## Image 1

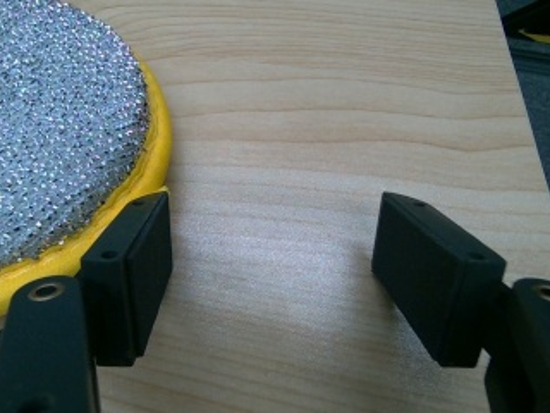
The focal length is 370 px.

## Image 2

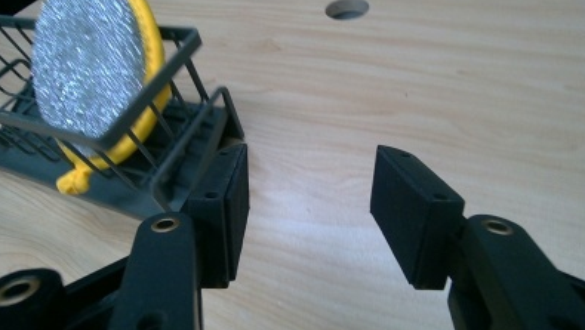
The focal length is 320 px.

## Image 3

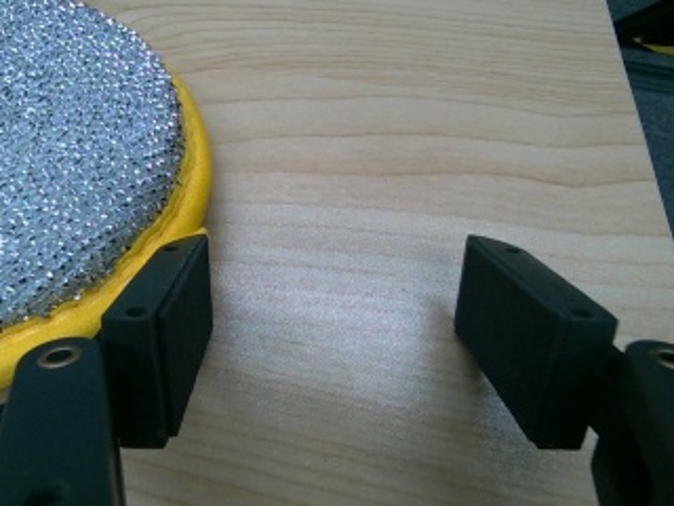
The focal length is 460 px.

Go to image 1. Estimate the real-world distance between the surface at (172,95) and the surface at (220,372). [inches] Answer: 3.9 inches.
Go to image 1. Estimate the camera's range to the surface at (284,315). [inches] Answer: 4.3 inches.
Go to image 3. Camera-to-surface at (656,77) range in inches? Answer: 49.7 inches.
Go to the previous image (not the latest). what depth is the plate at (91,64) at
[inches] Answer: 7.3 inches.
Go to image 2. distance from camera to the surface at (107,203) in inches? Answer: 9.2 inches.
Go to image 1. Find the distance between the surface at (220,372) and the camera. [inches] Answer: 4.0 inches.
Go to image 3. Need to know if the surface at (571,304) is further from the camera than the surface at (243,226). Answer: No.
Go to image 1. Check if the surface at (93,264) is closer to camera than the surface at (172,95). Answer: Yes.
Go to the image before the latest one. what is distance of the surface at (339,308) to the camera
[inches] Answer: 7.3 inches.
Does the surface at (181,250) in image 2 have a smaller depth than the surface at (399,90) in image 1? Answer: Yes.
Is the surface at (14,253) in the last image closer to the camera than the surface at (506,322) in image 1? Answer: No.
